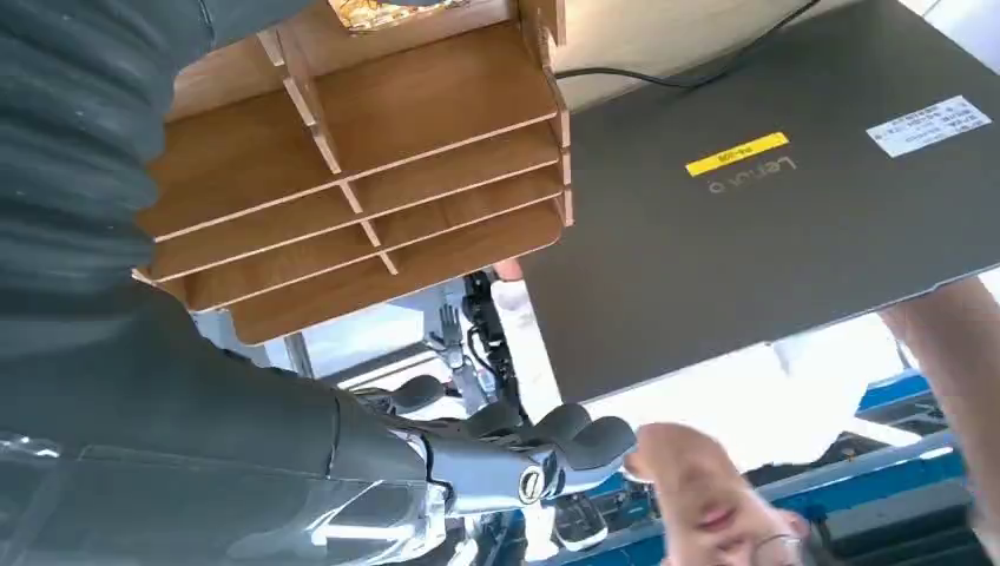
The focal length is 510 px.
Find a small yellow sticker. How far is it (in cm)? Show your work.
Pixel: (776, 140)
Endpoints: (687, 171), (784, 137)
Size in the image = √((784 − 687)² + (171 − 137)²) = 103 px
True size ≈ 7.7 cm
Depth = focal length × true size ÷ size in the image = 510 × 7.7 ÷ 103 = 38.1 cm
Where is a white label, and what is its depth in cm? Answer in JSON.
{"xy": [949, 117], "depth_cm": 36.1}
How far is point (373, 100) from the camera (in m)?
0.240
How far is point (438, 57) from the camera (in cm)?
24.5
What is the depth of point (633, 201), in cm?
40.1
